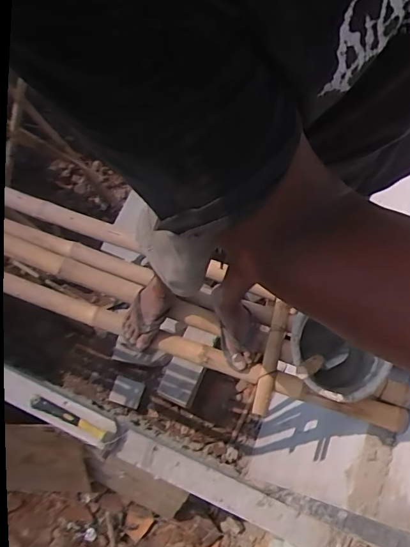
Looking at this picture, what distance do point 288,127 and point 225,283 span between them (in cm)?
96.5

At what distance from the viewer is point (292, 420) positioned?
223.0cm

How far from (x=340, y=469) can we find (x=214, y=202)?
4.202 feet

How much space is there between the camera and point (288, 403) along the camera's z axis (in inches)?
96.56

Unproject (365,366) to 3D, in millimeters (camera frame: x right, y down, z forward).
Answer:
(425, 246, 1152)

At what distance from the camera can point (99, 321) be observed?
51.68 inches

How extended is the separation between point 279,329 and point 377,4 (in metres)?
1.12

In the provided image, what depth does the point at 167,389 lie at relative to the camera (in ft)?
8.89

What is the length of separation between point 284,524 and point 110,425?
52.0cm

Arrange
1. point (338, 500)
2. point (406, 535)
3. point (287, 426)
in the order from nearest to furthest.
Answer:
1. point (406, 535)
2. point (338, 500)
3. point (287, 426)

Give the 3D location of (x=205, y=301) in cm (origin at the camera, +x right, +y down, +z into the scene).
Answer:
(0.3, 8.2, 127.8)

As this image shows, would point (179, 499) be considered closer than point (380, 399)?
No

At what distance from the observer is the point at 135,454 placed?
3.738ft

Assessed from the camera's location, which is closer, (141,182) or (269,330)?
(141,182)

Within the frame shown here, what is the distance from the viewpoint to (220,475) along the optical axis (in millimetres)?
1157

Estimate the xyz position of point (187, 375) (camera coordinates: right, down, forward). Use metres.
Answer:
(-0.116, 0.674, 2.880)

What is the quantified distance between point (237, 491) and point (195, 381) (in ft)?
5.83

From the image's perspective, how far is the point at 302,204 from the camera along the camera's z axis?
23.8cm

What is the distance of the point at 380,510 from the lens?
110.6cm

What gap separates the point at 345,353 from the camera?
1.14m

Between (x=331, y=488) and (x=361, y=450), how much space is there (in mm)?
170

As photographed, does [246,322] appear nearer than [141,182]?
No

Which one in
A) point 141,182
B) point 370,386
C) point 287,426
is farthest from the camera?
point 287,426
